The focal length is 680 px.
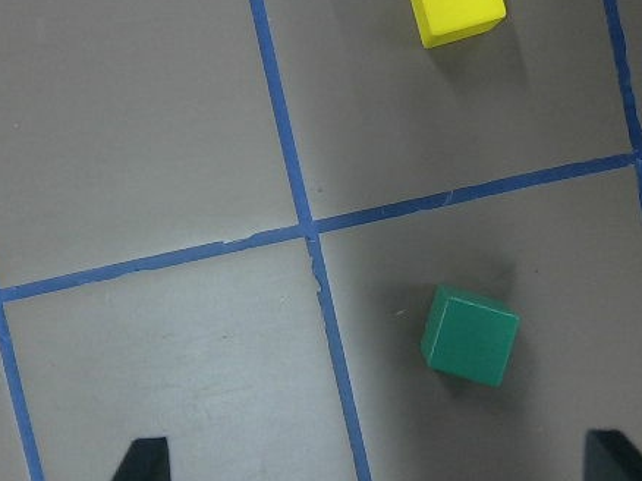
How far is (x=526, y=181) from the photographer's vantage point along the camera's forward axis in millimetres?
487

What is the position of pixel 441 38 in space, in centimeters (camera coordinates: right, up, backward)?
(8.1, 13.5, -45.0)

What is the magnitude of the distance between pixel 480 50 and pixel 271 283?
22.5 centimetres

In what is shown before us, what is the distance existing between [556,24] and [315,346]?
0.946 feet

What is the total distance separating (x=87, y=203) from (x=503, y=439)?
351mm

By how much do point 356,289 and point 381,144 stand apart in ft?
0.351

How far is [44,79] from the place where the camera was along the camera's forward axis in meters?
0.489

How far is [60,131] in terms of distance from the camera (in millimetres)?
492

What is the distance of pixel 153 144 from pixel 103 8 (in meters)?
0.104

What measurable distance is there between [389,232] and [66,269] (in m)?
0.239

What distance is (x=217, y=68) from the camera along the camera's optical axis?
485 millimetres

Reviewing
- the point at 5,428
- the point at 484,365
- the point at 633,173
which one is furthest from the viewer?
the point at 5,428

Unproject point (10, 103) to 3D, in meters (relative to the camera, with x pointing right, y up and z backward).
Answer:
(-0.226, 0.100, -0.491)

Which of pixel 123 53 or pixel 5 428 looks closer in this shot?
pixel 123 53

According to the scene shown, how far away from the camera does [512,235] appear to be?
0.491 metres

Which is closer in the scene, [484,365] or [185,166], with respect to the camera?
[484,365]

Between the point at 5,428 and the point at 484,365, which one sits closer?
the point at 484,365

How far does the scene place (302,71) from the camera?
48.3 centimetres

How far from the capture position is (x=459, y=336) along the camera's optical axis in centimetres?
45.2

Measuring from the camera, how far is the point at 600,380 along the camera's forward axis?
500mm

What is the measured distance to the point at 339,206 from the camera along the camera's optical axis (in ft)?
1.616

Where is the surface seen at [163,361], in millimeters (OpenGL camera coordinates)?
(-117, -89, -508)

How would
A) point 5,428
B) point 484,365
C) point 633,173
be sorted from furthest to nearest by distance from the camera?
point 5,428 > point 633,173 > point 484,365
